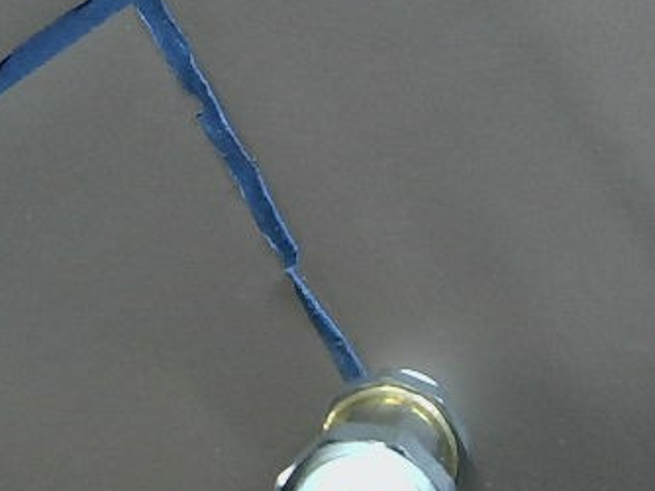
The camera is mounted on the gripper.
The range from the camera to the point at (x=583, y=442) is 27.5 cm.
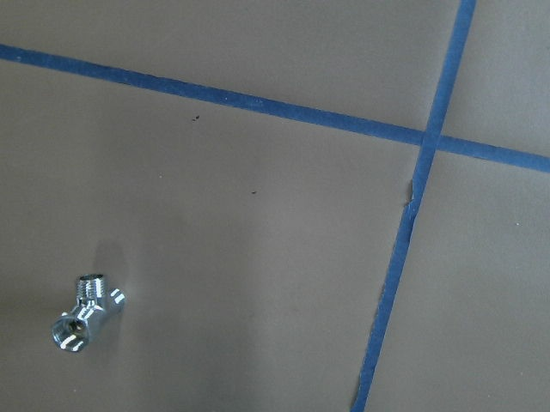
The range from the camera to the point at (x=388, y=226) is 27.7 cm.
